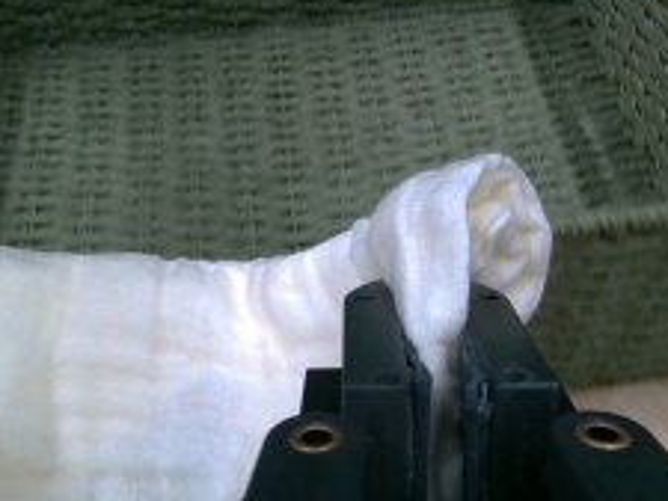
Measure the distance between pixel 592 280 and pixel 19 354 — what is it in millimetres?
159

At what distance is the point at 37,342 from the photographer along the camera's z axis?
0.12 meters

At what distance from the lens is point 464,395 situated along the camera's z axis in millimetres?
79

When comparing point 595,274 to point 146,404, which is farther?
point 595,274

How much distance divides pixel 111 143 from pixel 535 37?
0.832 feet

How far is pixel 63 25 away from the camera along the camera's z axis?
387 millimetres

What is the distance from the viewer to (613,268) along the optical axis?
7.60 inches

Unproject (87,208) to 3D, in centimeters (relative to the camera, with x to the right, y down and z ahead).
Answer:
(-12.4, -2.1, 33.5)

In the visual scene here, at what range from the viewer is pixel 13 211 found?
0.34 metres

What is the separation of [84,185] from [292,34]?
0.15 meters

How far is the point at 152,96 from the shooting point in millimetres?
377

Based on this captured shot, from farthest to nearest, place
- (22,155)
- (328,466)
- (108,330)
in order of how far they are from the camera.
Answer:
(22,155)
(108,330)
(328,466)

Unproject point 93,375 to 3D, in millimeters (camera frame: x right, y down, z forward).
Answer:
(-42, 22, 114)

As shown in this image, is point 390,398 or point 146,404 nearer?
point 390,398

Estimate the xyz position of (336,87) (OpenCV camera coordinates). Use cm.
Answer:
(0.2, -9.3, 37.4)

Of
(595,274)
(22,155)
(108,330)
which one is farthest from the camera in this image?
(22,155)

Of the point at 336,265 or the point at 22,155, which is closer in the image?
the point at 336,265

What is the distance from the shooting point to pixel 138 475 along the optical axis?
10.4cm

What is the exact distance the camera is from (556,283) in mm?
197

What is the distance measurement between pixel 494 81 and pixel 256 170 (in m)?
0.15

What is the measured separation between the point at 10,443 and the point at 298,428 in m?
0.06

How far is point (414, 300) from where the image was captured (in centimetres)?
9.1

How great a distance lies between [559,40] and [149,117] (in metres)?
0.24
